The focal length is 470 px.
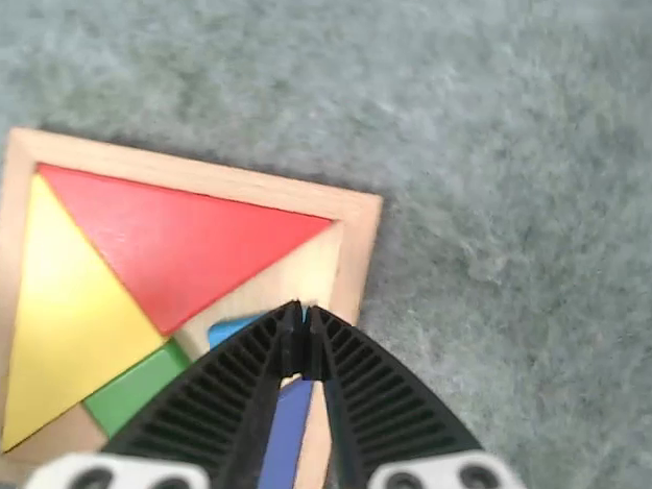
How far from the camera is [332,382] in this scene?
10.0cm

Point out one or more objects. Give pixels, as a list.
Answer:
- light blue triangle (228,332)

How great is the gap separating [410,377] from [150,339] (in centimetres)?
9.7

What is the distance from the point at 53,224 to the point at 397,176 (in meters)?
0.11

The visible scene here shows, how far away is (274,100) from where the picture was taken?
0.518ft

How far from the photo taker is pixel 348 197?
151 mm

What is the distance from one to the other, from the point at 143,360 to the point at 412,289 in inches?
3.71

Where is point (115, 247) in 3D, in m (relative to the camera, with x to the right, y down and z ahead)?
(-0.068, 0.001, 0.153)

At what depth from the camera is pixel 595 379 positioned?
0.556ft

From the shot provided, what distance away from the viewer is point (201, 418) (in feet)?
0.29

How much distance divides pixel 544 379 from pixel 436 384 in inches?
1.54

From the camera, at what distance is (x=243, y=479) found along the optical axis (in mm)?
86

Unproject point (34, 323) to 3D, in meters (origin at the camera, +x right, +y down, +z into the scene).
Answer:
(-0.095, 0.026, 0.157)

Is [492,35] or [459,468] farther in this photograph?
[492,35]

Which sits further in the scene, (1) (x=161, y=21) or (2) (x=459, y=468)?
(1) (x=161, y=21)

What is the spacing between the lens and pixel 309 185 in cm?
15.0

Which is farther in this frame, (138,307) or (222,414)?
(138,307)

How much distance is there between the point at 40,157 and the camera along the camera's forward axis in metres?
0.15
